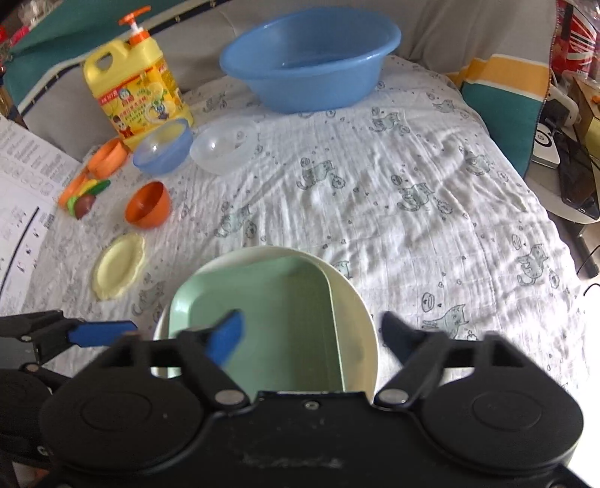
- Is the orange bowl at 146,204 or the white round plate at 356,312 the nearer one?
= white round plate
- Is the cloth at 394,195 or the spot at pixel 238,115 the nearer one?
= cloth at 394,195
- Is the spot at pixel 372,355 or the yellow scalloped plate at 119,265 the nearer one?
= spot at pixel 372,355
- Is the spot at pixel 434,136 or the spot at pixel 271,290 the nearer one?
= spot at pixel 271,290
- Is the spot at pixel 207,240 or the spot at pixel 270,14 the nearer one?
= spot at pixel 207,240
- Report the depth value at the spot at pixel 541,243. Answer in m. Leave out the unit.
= 0.203
